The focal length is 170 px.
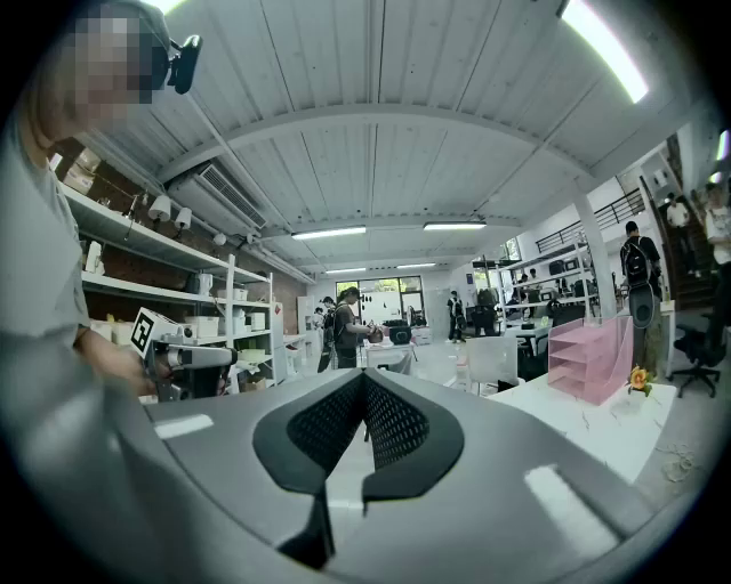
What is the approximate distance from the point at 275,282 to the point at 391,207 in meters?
3.339

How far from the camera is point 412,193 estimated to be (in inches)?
92.74

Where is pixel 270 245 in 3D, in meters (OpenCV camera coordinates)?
(-2.244, -0.935, 3.669)

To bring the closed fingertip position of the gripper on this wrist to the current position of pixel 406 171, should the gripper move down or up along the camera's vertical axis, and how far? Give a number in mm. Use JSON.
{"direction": "up", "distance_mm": 1498}

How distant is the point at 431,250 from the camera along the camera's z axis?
15.664 feet

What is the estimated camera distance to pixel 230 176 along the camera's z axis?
1569mm

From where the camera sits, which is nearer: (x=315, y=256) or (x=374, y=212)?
(x=374, y=212)

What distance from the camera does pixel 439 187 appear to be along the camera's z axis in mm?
2219

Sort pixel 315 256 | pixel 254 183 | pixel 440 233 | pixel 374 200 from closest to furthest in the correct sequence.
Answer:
pixel 254 183
pixel 374 200
pixel 440 233
pixel 315 256

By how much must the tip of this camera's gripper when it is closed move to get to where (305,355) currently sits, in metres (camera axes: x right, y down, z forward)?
(-1.623, 1.822, 4.196)

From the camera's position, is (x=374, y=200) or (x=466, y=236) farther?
(x=466, y=236)

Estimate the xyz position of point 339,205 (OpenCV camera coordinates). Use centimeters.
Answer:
(-41.5, -126.0, 255.2)

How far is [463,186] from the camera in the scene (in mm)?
2153

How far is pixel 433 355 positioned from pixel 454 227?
293.0 centimetres

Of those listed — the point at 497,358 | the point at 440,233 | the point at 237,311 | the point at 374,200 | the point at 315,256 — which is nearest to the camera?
the point at 497,358

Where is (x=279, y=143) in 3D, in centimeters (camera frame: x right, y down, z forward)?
(-87.8, -144.4, 133.3)

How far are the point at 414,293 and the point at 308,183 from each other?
13.700 feet

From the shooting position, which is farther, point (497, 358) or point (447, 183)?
point (447, 183)

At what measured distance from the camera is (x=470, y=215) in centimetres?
294.0

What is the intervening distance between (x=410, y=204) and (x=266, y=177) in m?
2.154

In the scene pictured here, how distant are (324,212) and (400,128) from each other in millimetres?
1740

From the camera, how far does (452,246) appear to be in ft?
15.250

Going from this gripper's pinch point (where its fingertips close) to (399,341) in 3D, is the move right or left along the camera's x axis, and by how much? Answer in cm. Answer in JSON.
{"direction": "right", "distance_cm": 40.9}

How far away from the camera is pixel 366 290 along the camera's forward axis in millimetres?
5234

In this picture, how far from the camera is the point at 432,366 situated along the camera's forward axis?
312.6 centimetres

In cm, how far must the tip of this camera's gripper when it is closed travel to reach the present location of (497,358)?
160.2

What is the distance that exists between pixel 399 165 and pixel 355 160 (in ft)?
1.744
